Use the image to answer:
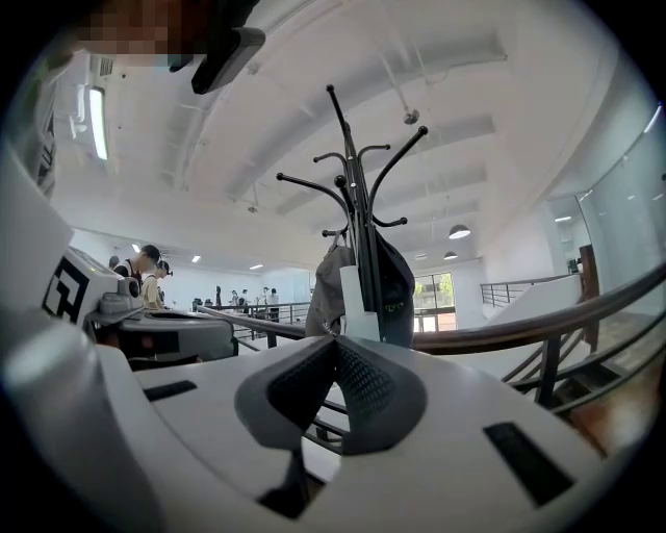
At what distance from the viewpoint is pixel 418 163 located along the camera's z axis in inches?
109.31

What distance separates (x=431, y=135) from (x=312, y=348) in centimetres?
354.3

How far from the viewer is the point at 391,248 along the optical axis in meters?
0.350

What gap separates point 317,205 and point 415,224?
10.565ft

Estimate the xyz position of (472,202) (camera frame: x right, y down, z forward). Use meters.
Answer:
(3.969, -1.749, 3.557)

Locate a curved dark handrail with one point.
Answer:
(540,323)

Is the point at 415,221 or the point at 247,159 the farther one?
the point at 415,221

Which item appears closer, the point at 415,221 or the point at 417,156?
the point at 417,156

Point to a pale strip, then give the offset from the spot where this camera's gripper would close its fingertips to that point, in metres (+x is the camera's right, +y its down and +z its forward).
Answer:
[354,296], offset (0.037, 0.003, 0.150)

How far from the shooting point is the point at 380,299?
283 millimetres

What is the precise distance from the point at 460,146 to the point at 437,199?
1650 mm

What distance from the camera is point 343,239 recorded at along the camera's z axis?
0.396 meters

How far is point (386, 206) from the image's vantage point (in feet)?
13.855

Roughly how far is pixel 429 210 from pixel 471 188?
4.414 feet

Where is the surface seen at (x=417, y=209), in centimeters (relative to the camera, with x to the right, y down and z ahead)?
(238.9, -155.1, 419.1)

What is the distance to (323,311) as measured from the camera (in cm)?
32.7

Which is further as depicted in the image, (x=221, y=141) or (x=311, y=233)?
(x=311, y=233)

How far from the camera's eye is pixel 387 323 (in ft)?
1.006

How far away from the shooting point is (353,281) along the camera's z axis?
0.262 metres

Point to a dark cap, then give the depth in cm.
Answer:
(398, 280), 32.3 cm
